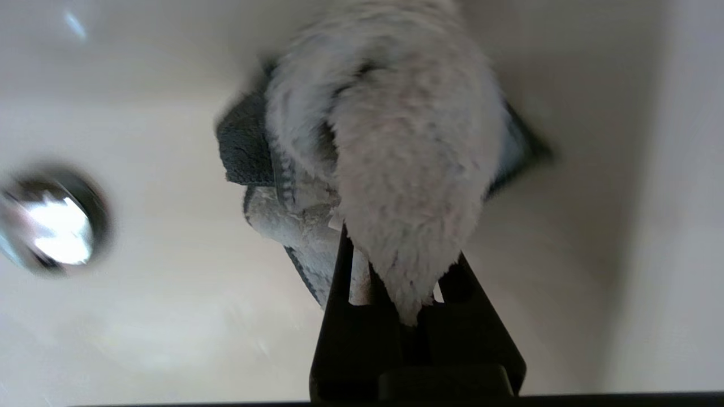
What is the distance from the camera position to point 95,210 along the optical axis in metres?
0.227

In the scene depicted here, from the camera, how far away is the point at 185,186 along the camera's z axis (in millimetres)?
218

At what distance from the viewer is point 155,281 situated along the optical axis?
231 mm

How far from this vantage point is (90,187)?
8.84 inches

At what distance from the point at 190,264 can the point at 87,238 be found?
70mm

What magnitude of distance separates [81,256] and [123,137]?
0.279 ft

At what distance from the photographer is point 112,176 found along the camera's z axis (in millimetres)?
220

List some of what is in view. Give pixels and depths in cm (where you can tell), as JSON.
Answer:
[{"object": "towel", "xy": [396, 142]}, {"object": "drain plug", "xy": [54, 217], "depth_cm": 23.0}]

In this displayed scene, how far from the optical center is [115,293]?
235 millimetres

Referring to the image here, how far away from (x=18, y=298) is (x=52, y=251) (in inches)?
1.81

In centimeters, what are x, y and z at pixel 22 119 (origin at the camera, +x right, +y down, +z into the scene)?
(-20.7, -5.2, 22.0)

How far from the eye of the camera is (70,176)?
224mm

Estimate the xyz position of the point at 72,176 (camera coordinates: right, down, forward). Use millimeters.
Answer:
(-180, -18, 224)

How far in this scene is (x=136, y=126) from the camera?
21.2 cm

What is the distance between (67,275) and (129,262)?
4.7cm
